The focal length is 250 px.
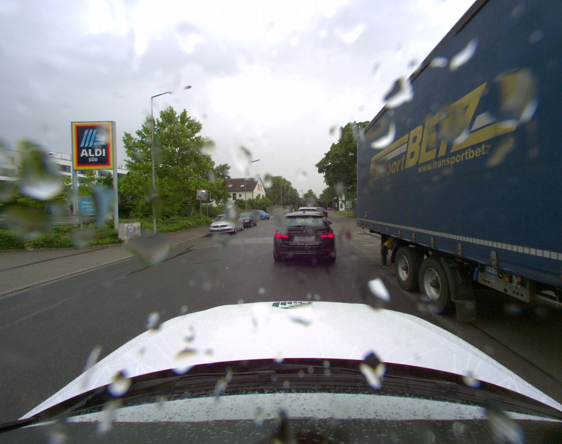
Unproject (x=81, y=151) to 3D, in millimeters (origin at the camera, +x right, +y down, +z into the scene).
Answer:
(-10303, -3631, 12988)

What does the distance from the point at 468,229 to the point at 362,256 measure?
5109 millimetres

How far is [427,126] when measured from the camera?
11.5ft

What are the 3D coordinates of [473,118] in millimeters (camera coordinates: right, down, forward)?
(2080, -1108, 2547)

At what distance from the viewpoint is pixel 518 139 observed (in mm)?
2012

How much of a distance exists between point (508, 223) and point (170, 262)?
26.2 ft

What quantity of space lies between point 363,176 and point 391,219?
95.2 inches

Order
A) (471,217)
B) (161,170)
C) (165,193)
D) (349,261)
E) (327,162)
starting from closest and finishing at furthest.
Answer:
(471,217), (349,261), (165,193), (161,170), (327,162)

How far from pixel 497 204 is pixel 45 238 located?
47.8 ft

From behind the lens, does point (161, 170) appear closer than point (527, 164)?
No

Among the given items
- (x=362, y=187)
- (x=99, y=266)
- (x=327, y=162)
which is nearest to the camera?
(x=362, y=187)

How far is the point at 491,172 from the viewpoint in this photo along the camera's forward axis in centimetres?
230

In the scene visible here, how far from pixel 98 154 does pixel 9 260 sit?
6.29 meters

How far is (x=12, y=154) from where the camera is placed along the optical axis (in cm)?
6579

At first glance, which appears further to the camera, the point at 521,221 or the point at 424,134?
the point at 424,134

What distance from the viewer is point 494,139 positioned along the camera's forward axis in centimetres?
227

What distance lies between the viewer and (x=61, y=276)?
686 centimetres

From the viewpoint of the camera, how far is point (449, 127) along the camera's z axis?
2.95 m

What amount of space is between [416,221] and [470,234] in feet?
3.89

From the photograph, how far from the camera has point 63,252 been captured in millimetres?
10320

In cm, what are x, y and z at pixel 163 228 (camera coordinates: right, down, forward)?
(-756, 40, 1633)

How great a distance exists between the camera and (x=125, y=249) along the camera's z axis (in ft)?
36.5
